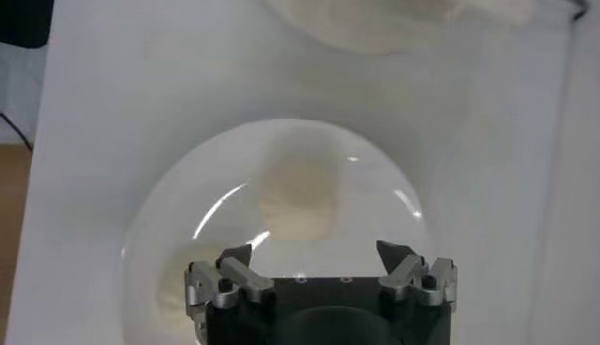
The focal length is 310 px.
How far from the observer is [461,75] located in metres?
0.374

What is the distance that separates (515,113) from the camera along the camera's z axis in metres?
0.398

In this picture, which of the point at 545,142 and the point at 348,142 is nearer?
the point at 348,142

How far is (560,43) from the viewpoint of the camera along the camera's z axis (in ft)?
1.359

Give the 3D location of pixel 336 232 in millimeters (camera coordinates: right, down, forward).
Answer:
(36, 59, 332)

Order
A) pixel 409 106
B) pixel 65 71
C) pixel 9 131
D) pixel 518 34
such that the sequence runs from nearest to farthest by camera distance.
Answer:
pixel 65 71 → pixel 409 106 → pixel 518 34 → pixel 9 131

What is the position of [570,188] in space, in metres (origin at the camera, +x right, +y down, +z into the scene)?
(0.371, 0.015, 0.423)

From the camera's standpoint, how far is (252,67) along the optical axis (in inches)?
12.13

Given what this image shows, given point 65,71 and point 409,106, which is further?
point 409,106

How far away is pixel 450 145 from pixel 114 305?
1.299 ft

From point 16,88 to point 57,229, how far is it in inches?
24.14

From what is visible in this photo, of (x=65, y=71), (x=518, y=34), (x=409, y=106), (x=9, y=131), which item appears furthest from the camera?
(x=9, y=131)

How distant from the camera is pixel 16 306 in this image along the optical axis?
261 millimetres

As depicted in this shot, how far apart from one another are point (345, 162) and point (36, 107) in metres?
0.738

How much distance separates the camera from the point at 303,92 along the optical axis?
32.2 cm

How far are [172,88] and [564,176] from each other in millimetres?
508

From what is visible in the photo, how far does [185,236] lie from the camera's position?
0.953 feet

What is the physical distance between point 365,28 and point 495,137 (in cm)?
21.7

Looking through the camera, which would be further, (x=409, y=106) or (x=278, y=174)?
(x=409, y=106)

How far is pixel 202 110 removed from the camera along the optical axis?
0.973ft

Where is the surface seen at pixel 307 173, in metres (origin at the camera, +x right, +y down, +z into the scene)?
(0.006, -0.004, 0.317)

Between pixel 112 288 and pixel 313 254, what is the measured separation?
0.631 feet

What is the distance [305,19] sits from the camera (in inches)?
12.42
